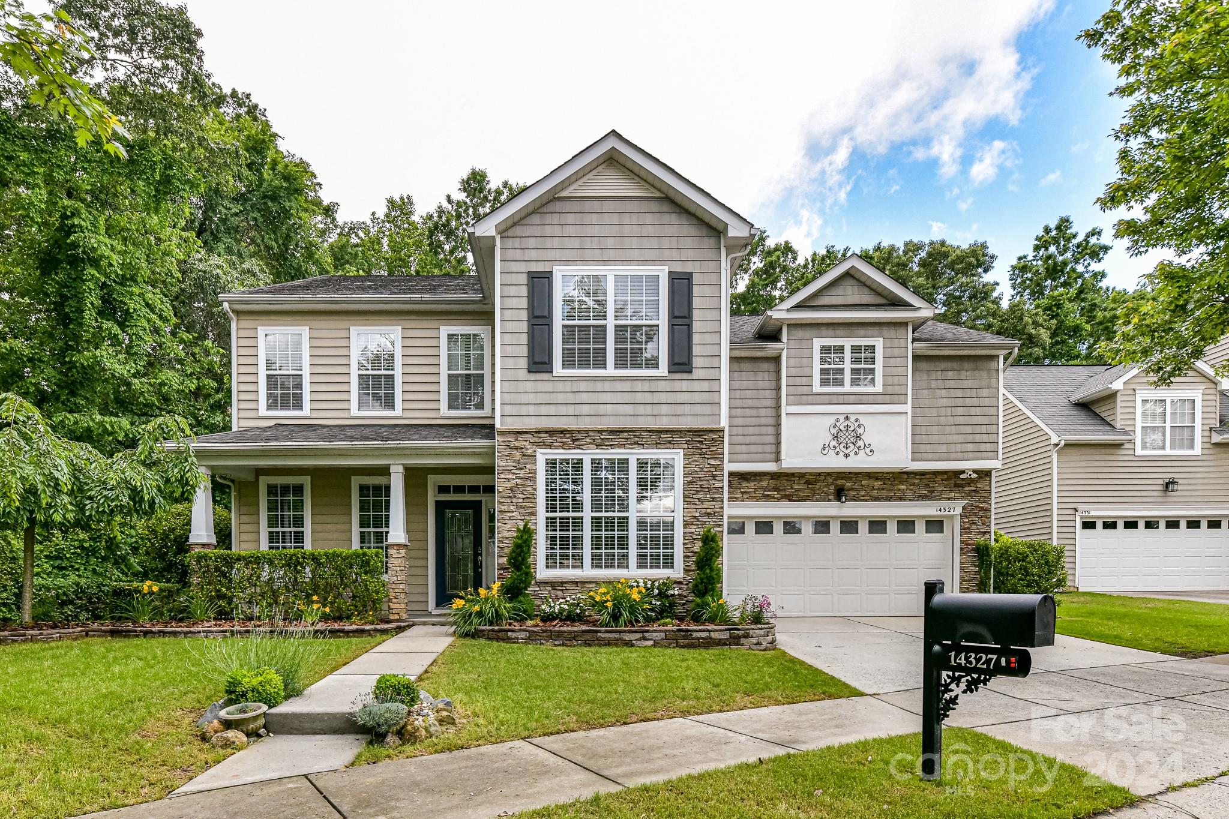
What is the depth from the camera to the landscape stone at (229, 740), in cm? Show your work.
Edge pixels: (209, 740), (247, 738)
True size across the line of sight ≈ 30.8 cm
Size in pixels = √((247 - 209)² + (740 - 738)²) = 38 px
Focal length ≈ 690 px
Distance from the camera = focal length × true size / size in pixels = 690 × 30.8 / 38 = 559.3 cm
